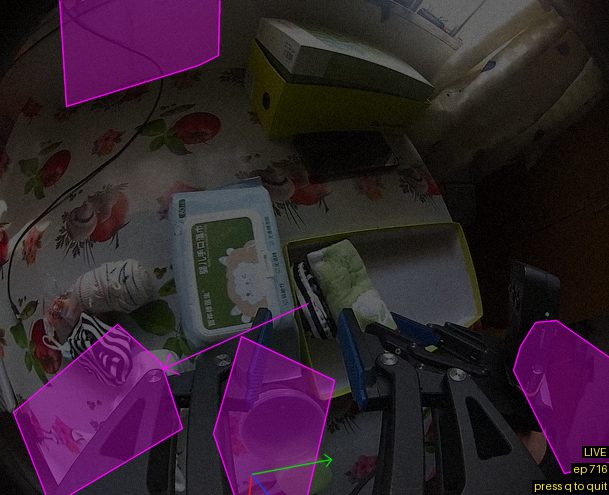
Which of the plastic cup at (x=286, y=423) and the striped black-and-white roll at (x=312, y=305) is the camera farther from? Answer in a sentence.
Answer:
In this photo, of the plastic cup at (x=286, y=423) and the striped black-and-white roll at (x=312, y=305), the more distant one is the striped black-and-white roll.
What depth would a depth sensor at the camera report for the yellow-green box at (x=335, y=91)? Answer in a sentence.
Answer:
The yellow-green box at (x=335, y=91) appears at a camera distance of 23.3 cm.
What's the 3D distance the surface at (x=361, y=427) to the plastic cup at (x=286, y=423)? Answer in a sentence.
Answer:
The direct distance between the surface at (x=361, y=427) and the plastic cup at (x=286, y=423) works out to 12.9 cm.
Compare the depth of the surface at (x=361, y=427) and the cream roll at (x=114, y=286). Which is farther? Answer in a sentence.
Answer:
Of the surface at (x=361, y=427) and the cream roll at (x=114, y=286), the one sitting further away is the surface at (x=361, y=427).
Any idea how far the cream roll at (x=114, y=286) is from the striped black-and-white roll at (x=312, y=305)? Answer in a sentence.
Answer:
The 3D distance between the cream roll at (x=114, y=286) and the striped black-and-white roll at (x=312, y=305) comes to 17.5 cm.
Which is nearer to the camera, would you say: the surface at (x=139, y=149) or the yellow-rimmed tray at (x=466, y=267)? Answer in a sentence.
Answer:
Comparing the surface at (x=139, y=149) and the yellow-rimmed tray at (x=466, y=267), the smaller distance from the camera belongs to the surface at (x=139, y=149).
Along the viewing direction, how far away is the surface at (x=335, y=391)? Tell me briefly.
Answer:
The surface at (x=335, y=391) sits 19.6 cm from the camera.
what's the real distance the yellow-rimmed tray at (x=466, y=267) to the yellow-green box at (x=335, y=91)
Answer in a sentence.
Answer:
The 3D distance between the yellow-rimmed tray at (x=466, y=267) and the yellow-green box at (x=335, y=91) comes to 31.5 cm.
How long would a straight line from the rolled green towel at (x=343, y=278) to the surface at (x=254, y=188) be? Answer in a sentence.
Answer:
The distance from the rolled green towel at (x=343, y=278) to the surface at (x=254, y=188) is 11.4 cm.
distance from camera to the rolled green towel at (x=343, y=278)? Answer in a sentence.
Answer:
The depth of the rolled green towel at (x=343, y=278) is 21.2 cm.
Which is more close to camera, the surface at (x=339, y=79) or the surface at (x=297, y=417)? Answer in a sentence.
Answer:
Weighing the surface at (x=339, y=79) against the surface at (x=297, y=417) for camera distance, the nearer is the surface at (x=297, y=417).
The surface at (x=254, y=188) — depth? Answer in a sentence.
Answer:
The z-distance from the camera to the surface at (x=254, y=188) is 20.0 cm.
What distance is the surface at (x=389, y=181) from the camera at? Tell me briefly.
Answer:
The surface at (x=389, y=181) is at a depth of 33.1 cm.
